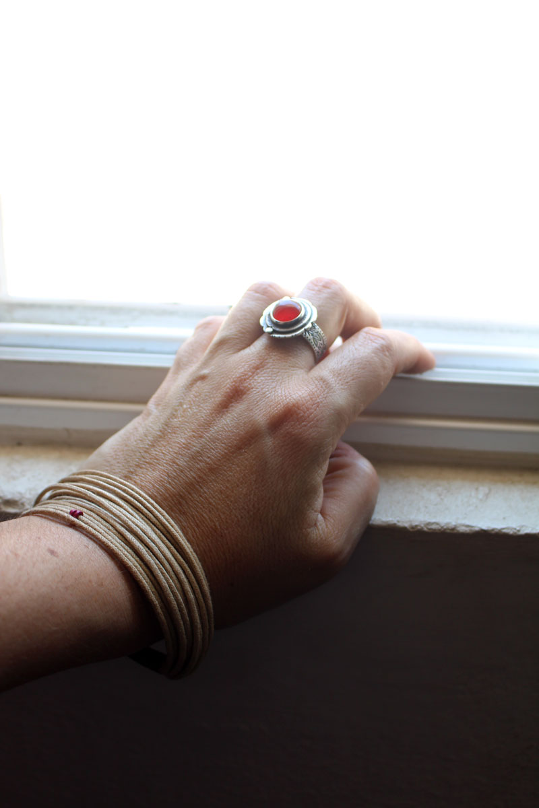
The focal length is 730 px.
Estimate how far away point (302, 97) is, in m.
0.26
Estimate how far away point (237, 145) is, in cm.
27.2
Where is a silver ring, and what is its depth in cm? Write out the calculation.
Pixel: (295, 322)
Edge pixels: (267, 306), (327, 343)
Apparent size = √((327 - 267)² + (343 - 306)²) = 70 px
True size ≈ 2.2 cm
Distance from the camera = focal length · true size / apparent size = 730 · 2.2 / 70 = 22.9 cm
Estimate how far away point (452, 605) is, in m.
0.26
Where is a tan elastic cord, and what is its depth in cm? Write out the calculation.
Pixel: (141, 558)
Edge pixels: (77, 473), (206, 649)
Apparent size = √((206 - 77)² + (649 - 473)²) = 218 px
True size ≈ 6.2 cm
Distance from the camera = focal length · true size / apparent size = 730 · 6.2 / 218 = 20.8 cm
